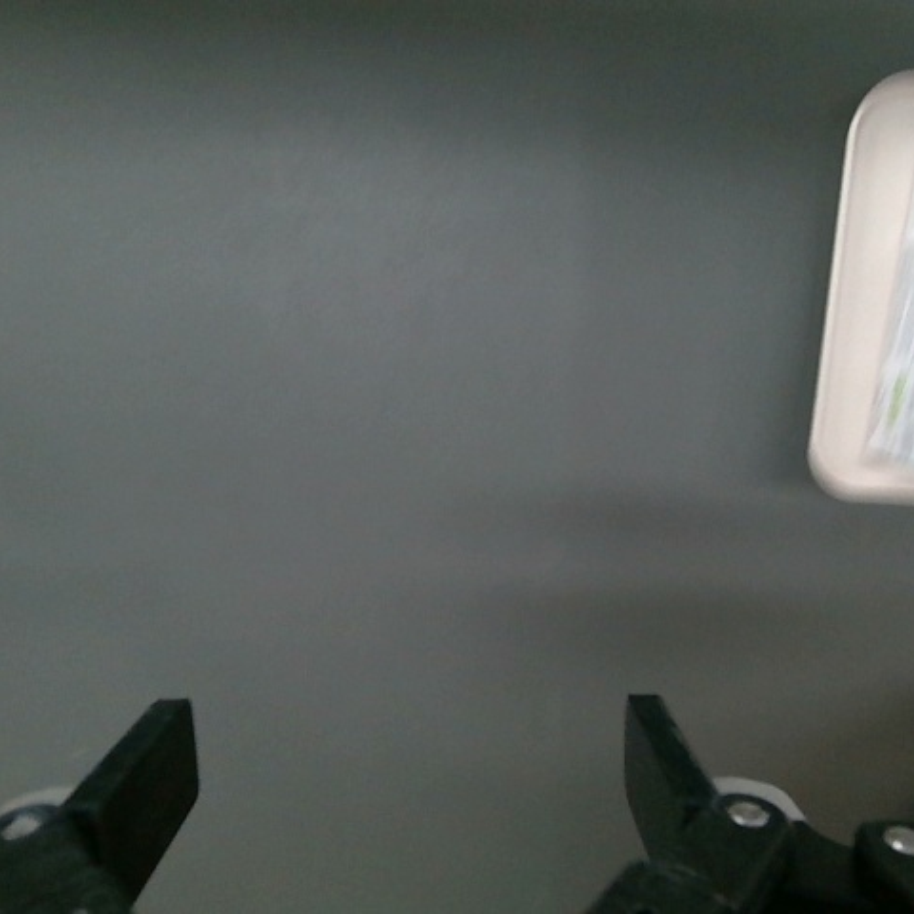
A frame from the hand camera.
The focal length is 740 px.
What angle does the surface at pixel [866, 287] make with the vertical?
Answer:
approx. 89°
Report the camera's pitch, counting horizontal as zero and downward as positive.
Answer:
approx. 79°
